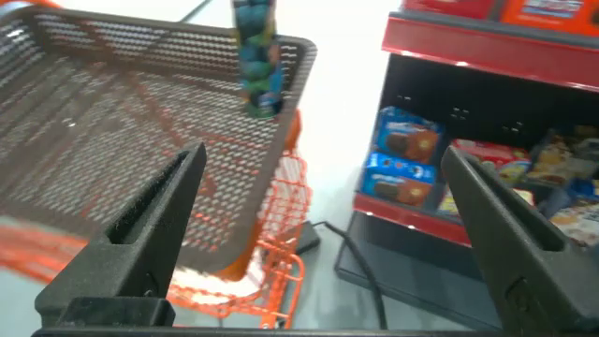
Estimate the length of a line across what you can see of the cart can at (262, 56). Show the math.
Physical size ≈ 4.9 cm
Endpoints: (239, 60), (278, 55)
Size in the image = √((278 - 239)² + (60 - 55)²) = 39 px
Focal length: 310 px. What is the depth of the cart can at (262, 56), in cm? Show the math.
Depth = focal length × physical size / size in the image = 310 × 4.9 / 39 = 38.9 cm
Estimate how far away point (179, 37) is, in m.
0.47
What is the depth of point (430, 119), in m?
0.70
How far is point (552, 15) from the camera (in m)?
0.33
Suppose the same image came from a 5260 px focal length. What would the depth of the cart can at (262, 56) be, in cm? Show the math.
Depth = focal length × physical size / size in the image = 5260 × 4.9 / 39 = 660.9 cm
